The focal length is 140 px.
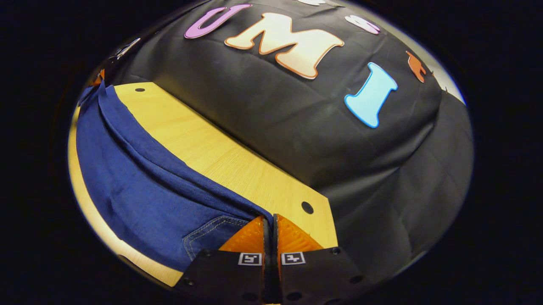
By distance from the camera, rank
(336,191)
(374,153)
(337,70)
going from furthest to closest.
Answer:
(336,191) > (374,153) > (337,70)

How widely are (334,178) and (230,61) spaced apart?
601 millimetres

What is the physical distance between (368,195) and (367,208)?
94 mm

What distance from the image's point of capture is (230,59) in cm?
30.4

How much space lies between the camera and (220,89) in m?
0.36

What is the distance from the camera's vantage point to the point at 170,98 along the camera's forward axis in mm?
388

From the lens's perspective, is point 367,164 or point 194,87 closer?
point 194,87

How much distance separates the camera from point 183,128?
322 millimetres

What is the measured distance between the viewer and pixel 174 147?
10.17 inches

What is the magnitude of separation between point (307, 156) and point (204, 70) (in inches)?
19.13

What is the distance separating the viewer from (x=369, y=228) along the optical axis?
47.7cm

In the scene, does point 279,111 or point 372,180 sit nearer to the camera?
point 279,111

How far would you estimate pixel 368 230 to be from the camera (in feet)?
1.56

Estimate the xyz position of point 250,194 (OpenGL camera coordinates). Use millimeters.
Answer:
(-52, -104, -305)

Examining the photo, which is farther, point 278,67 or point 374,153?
point 374,153

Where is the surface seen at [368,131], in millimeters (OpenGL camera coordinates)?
(326, 93, -370)

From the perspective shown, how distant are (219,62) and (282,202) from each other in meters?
0.52

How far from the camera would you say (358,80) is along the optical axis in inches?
11.75

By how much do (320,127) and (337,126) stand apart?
0.185ft

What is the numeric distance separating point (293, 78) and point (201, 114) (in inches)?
13.63

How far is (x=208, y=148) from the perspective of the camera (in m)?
0.34

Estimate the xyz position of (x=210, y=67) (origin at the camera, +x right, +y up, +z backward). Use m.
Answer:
(-0.202, 0.331, -0.319)

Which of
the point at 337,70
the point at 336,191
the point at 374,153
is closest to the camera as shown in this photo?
the point at 337,70
